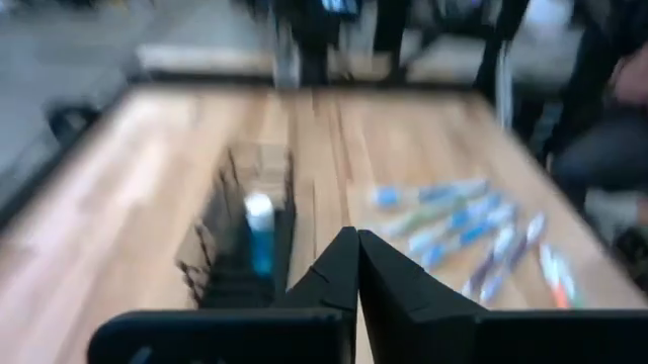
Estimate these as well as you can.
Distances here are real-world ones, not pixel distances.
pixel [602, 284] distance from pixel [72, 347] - 57.9 centimeters.
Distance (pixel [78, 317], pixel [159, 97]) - 47.2 centimeters.
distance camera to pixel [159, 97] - 66.8 centimeters.
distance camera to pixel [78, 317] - 32.9 centimeters.
